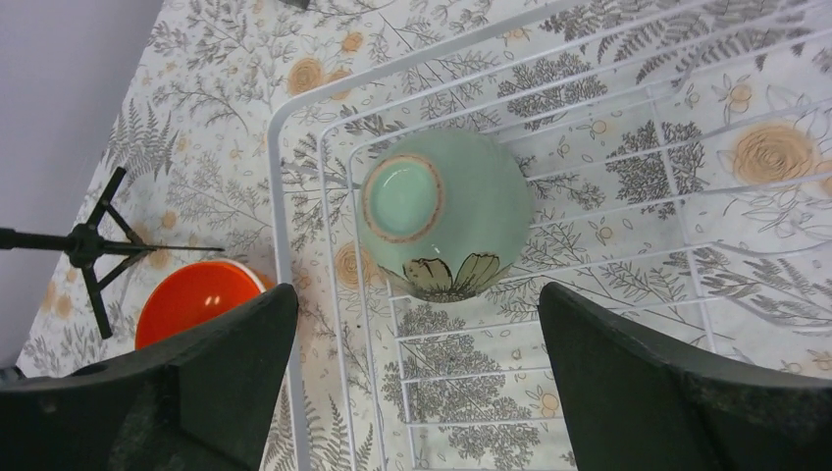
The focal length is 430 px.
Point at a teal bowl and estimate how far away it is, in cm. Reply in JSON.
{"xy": [445, 196], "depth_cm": 23.1}
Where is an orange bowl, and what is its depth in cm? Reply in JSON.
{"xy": [209, 287], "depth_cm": 34.2}
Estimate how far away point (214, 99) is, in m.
0.434
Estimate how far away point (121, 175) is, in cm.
46.7
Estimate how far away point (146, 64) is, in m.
0.483
